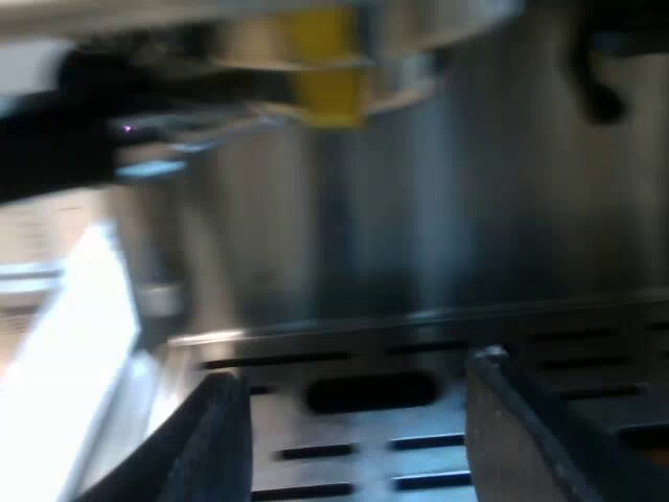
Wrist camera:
The blurred dark bar located at x=63, y=136 lies at a distance from the spot at pixel x=50, y=277 of about 0.212 m.
Relative to the camera, the blurred dark bar located at x=63, y=136 sits at a depth of 0.148 m.
The spot at pixel x=139, y=368 and the slotted drip tray located at x=523, y=345 sit about 0.168 m from each other.
The camera is separated from the slotted drip tray located at x=523, y=345 by 0.269 m.
The image puts the spot at pixel x=50, y=277 at a depth of 0.336 m.
In this image, the depth of the spot at pixel x=450, y=404 is roughly 0.248 m.
Along the camera's viewing axis, the spot at pixel x=139, y=368 is 0.287 m out.
From the spot at pixel x=276, y=368 to the spot at pixel x=450, y=404 it is 0.074 m.
